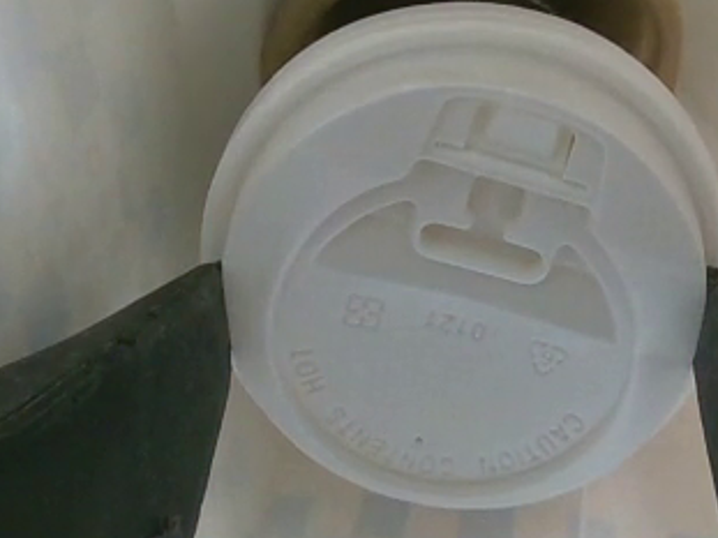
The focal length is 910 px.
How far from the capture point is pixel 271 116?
13.6 cm

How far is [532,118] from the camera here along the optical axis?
0.125 m

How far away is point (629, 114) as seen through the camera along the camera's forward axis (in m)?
0.125

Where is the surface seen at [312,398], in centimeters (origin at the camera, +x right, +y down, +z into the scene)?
(-0.7, 2.1, 15.4)

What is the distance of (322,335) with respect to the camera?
0.148 m

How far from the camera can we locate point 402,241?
0.138 meters

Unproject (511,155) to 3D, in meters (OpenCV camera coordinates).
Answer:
(0.022, -0.016, 0.127)

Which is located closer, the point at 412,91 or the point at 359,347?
the point at 412,91

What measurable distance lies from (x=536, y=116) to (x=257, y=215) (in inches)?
1.74

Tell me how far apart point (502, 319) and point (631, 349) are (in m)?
0.021

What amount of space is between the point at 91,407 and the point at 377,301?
0.168 ft

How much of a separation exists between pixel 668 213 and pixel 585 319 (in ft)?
0.072

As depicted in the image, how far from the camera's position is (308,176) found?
134 mm

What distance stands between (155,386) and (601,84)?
72 millimetres

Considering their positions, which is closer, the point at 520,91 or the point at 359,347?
the point at 520,91

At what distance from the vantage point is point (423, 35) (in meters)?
0.127

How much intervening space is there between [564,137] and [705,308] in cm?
3.6

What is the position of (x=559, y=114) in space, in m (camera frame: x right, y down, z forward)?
(0.028, -0.021, 0.122)

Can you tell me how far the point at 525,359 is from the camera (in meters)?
0.144

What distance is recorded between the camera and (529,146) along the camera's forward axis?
126mm
